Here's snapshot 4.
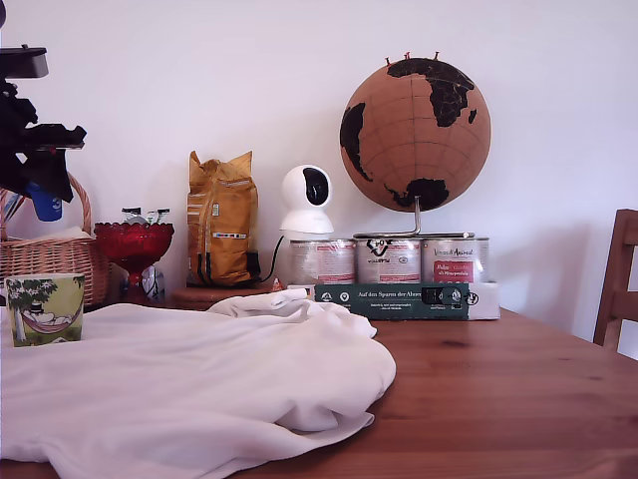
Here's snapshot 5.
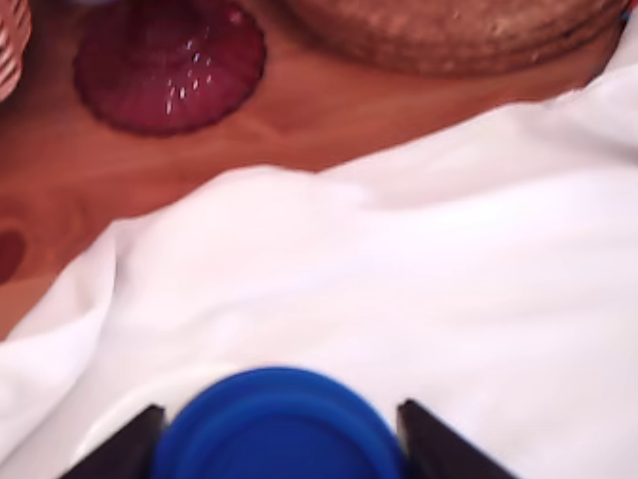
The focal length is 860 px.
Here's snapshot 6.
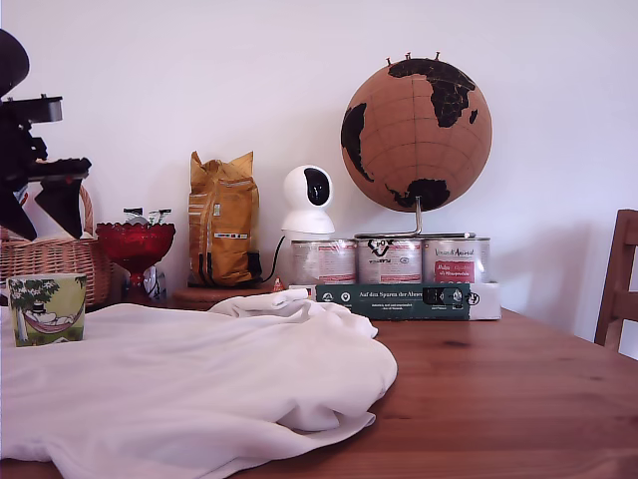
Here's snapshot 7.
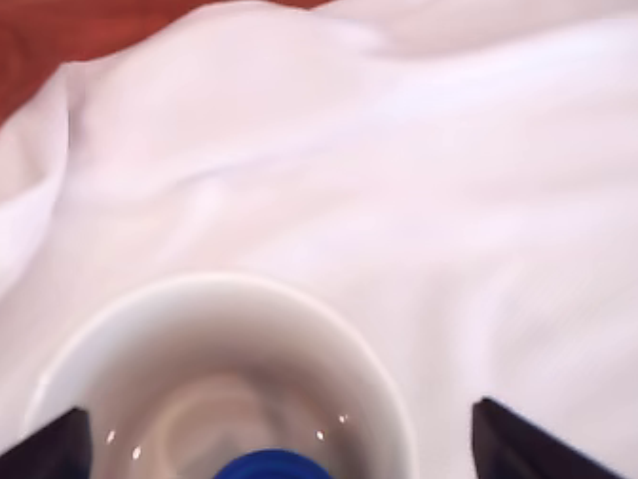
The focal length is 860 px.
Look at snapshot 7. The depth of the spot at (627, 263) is 11.3 inches.
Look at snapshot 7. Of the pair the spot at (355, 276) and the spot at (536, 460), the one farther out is the spot at (355, 276).
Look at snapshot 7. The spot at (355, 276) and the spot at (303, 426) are 2.1 inches apart.
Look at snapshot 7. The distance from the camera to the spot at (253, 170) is 11.3 inches.
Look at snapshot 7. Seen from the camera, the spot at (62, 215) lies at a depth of 10.7 inches.
